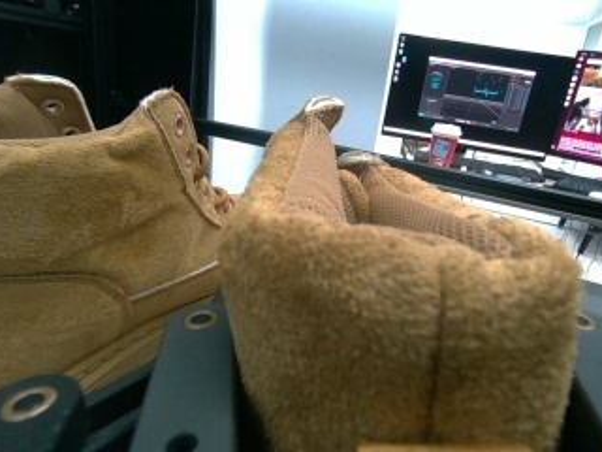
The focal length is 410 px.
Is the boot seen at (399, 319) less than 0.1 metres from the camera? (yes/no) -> yes
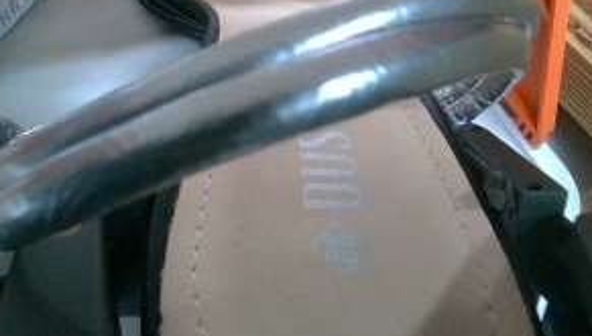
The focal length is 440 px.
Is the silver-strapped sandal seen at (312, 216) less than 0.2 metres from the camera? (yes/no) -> yes
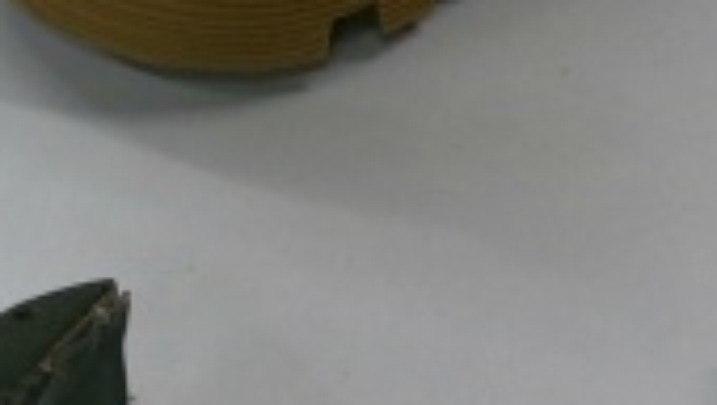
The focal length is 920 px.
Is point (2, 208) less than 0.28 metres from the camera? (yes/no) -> yes
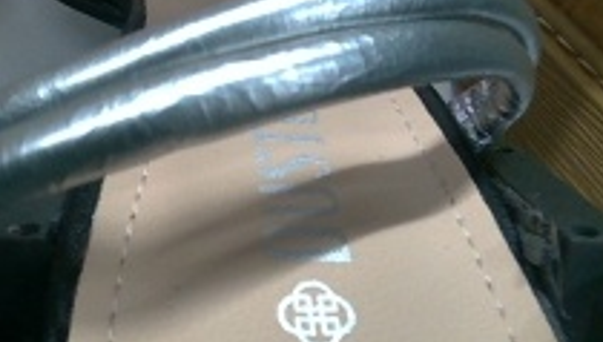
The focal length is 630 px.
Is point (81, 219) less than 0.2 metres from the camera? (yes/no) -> yes
